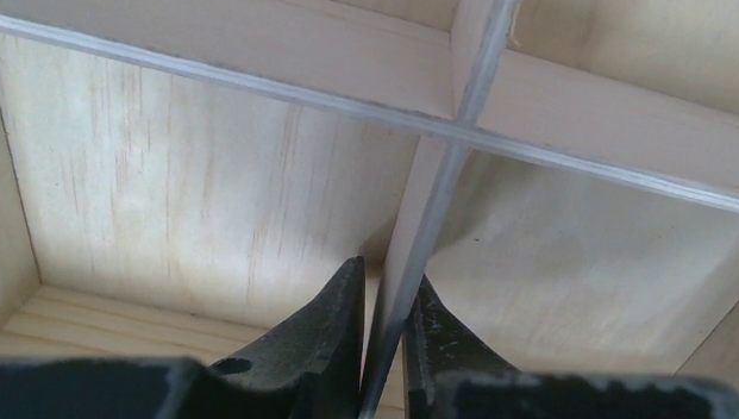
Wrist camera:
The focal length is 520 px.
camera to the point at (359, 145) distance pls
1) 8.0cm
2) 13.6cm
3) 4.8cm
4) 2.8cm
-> 2
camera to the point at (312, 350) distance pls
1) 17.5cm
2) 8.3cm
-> 2
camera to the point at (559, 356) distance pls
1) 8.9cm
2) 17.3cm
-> 2
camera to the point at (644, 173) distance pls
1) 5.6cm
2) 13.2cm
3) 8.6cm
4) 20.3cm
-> 3
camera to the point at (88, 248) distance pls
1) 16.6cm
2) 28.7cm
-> 1
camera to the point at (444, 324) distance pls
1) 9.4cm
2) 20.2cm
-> 1
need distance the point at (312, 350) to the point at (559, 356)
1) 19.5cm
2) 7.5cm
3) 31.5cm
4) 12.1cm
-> 4
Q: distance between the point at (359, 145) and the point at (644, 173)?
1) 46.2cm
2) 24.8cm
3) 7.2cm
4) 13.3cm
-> 3
